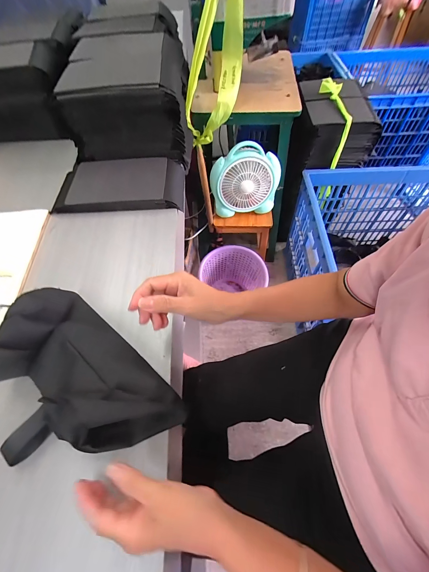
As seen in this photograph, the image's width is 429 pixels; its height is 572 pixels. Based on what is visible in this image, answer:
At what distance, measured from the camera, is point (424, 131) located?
1.382 meters

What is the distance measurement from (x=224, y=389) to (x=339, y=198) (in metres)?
0.974

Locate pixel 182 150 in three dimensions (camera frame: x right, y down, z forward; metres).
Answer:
(-0.080, -0.342, 0.635)

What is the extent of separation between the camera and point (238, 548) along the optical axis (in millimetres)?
242

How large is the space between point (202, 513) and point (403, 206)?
134.3cm

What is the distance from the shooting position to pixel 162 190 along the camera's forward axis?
0.697 meters

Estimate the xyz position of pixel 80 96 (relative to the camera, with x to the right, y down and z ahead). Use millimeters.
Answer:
(-272, -385, 512)

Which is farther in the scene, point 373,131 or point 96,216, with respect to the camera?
point 373,131

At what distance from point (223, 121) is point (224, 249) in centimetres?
44.3

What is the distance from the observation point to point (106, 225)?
1.760 ft

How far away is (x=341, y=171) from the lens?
0.982m

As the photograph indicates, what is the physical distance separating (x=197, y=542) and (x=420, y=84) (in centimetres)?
249.2

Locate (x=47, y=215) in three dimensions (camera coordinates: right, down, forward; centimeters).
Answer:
(-37.9, -16.1, 57.5)

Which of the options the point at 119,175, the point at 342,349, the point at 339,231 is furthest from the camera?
the point at 339,231

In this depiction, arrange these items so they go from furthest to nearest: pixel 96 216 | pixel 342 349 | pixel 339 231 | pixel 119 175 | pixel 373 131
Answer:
pixel 339 231 > pixel 373 131 > pixel 119 175 > pixel 96 216 > pixel 342 349

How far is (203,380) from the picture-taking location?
516 millimetres

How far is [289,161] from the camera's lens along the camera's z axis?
0.961 meters

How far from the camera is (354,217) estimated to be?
1.167 metres

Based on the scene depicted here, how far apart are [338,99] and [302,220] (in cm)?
43.9

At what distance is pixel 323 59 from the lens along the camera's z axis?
147.1 cm

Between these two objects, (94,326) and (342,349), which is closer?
(94,326)

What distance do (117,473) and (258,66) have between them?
44.84 inches

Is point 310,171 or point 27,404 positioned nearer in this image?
point 27,404
